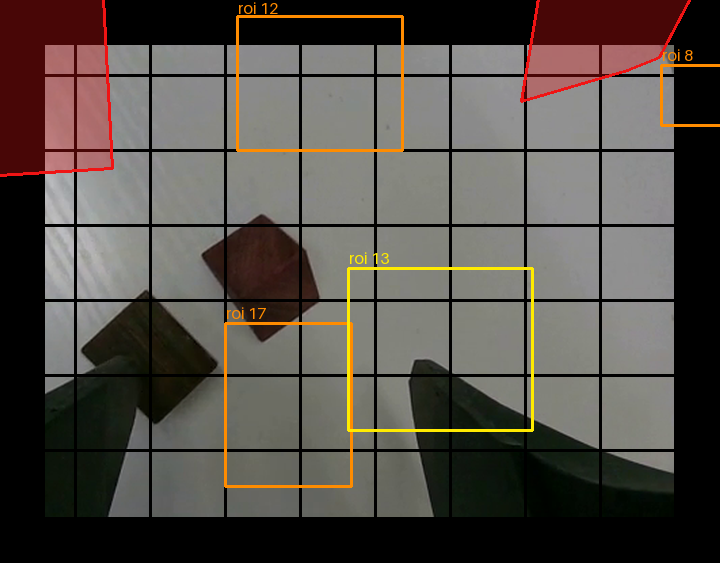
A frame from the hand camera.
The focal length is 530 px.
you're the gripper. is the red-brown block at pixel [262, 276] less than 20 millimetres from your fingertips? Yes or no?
No.
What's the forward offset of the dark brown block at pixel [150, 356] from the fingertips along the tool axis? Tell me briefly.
That'd be 18 millimetres.
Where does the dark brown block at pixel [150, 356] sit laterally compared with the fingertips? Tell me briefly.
Close to 42 millimetres to the left.
